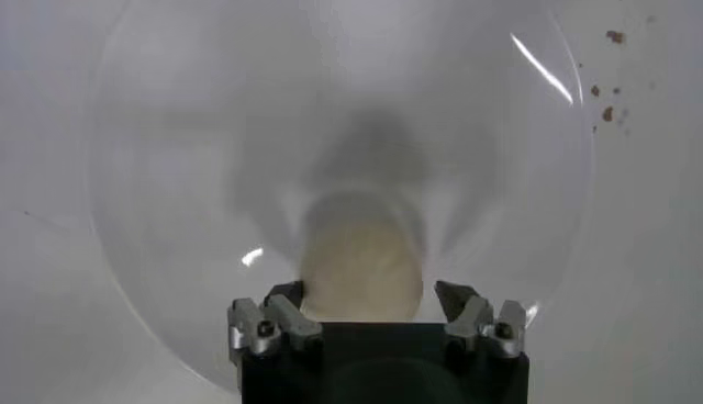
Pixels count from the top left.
Q: the depth at pixel x=222, y=21 in m? Answer in JSON.
A: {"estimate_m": 0.217}
Q: the depth at pixel x=42, y=37 in m? Answer in JSON.
A: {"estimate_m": 0.217}
Q: the depth at pixel x=71, y=235 in m? Answer in JSON.
A: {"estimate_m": 0.229}
Q: the depth at pixel x=192, y=43 in m? Answer in JSON.
A: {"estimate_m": 0.215}
Q: the depth at pixel x=476, y=164 in m? Answer in JSON.
A: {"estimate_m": 0.254}
